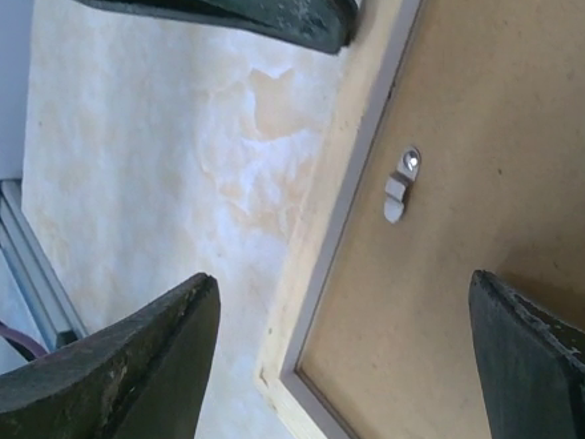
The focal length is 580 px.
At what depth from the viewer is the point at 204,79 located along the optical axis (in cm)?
27.2

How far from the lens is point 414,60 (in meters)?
0.159

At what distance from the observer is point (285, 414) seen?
212 millimetres

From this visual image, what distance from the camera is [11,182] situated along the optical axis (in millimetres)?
594

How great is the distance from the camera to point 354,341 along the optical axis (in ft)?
0.631

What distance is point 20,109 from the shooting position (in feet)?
1.858

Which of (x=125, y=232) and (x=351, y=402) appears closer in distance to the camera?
(x=351, y=402)

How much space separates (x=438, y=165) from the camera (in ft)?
0.516

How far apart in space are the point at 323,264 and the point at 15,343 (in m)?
0.337

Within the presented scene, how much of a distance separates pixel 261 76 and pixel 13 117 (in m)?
0.415

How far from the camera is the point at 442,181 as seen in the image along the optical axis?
0.514 ft

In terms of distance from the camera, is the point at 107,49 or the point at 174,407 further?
the point at 107,49

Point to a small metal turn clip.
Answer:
(399, 181)

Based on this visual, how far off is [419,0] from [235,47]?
0.367 ft

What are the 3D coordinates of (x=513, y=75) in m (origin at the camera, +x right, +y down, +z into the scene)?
(0.054, -0.035, 0.135)

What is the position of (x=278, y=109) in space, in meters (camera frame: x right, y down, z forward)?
(-0.005, -0.043, 0.228)

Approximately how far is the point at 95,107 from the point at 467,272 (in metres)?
0.303

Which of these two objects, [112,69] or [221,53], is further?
[112,69]
